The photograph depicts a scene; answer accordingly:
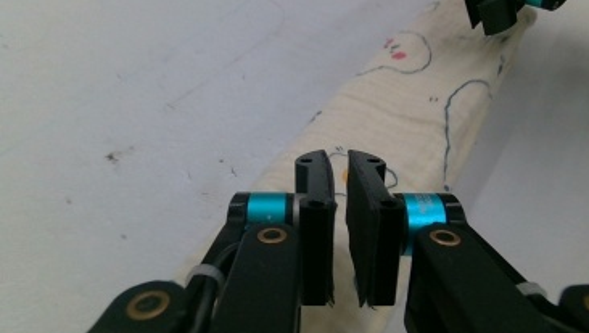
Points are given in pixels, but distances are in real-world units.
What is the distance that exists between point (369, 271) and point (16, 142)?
180 mm

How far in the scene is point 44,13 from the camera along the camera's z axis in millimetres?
229

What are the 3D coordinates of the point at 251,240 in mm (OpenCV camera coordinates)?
(-8, 14, 69)

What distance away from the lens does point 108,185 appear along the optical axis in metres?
0.162

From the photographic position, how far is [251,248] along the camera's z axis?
6.6cm

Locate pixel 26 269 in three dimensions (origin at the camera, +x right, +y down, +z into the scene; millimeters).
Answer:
(-104, 40, 138)

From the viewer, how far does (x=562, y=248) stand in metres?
0.165

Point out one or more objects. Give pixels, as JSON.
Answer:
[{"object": "folded cloth", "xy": [412, 106]}]

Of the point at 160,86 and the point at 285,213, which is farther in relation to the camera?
the point at 160,86

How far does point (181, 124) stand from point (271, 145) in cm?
4.9

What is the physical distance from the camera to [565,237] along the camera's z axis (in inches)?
6.65

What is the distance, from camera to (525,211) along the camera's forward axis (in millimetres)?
176

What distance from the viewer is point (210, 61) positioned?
0.217m

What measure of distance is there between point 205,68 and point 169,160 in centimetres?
7.0

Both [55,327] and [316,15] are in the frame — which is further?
[316,15]

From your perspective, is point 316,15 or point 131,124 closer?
point 131,124

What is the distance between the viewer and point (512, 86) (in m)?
0.233

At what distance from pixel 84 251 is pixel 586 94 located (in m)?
0.315
